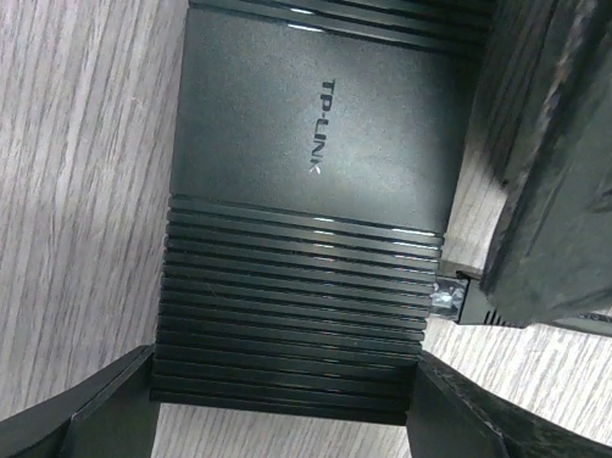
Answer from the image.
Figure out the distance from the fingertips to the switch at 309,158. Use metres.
My estimate: 0.058 metres.
